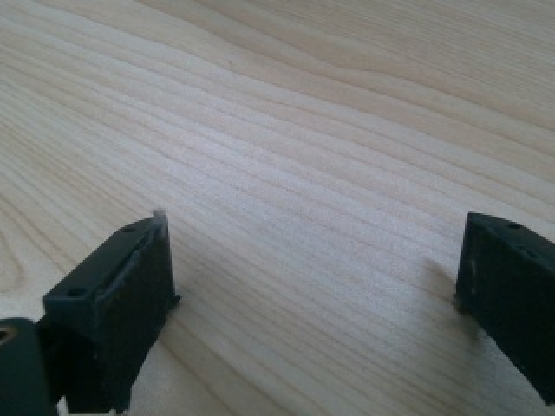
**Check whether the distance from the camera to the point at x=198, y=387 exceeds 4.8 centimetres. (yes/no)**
yes

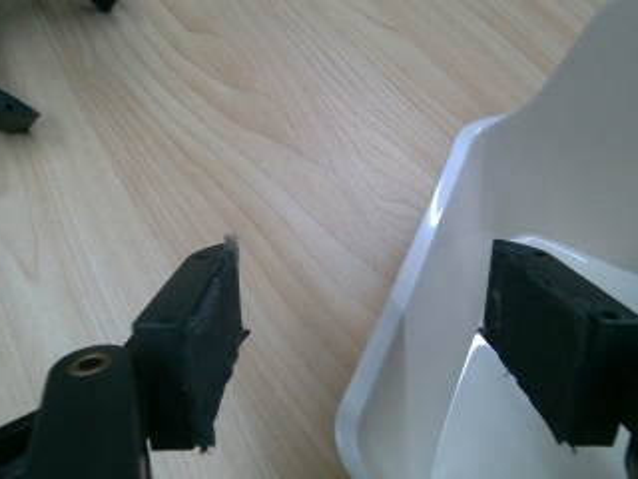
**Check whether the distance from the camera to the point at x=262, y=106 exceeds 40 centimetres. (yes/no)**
no

